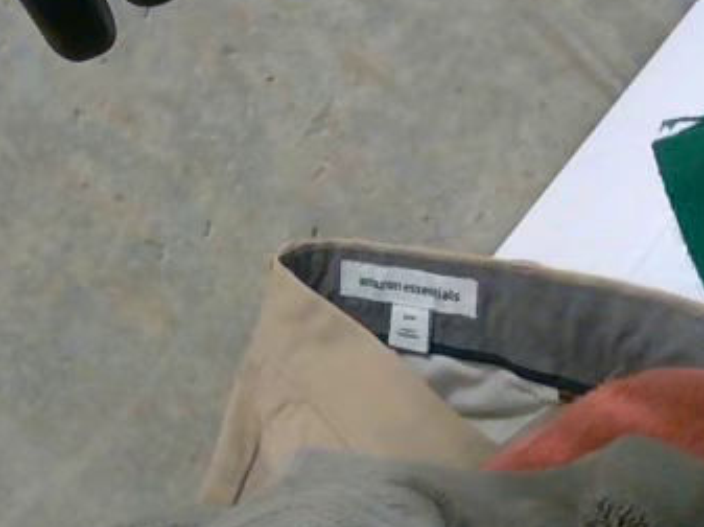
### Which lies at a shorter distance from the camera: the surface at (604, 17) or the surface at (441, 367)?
surface at (441, 367)

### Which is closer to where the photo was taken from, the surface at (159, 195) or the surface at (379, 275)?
surface at (379, 275)

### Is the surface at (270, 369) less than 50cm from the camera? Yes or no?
yes

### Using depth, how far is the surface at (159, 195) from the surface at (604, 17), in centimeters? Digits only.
31.5

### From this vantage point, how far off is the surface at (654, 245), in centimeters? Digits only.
38.5

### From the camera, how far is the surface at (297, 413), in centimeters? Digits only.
33.5

